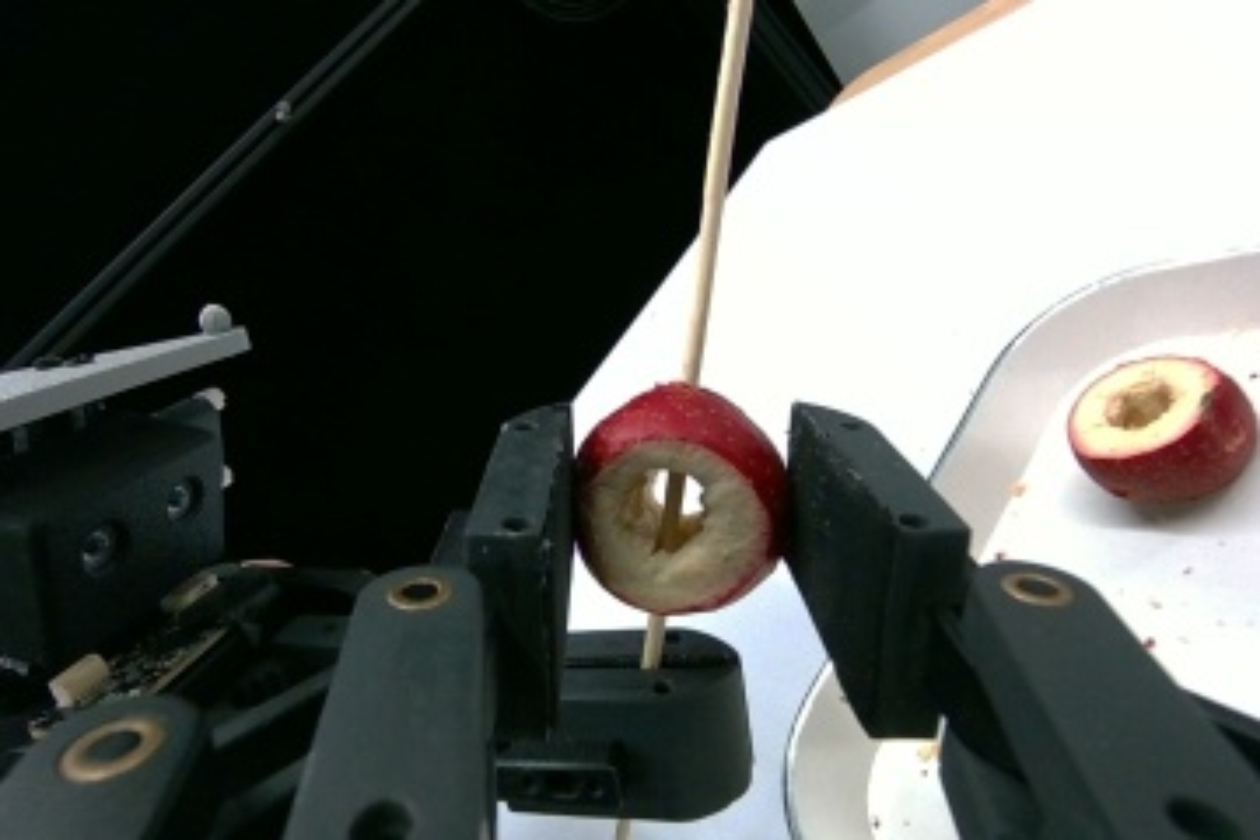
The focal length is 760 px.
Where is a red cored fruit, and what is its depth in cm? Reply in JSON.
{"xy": [677, 428], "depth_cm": 9.0}
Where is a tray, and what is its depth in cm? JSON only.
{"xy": [1219, 572], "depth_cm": 13.2}
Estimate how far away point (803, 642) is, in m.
0.20
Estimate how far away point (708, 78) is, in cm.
144.5
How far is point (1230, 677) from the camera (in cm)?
12.1
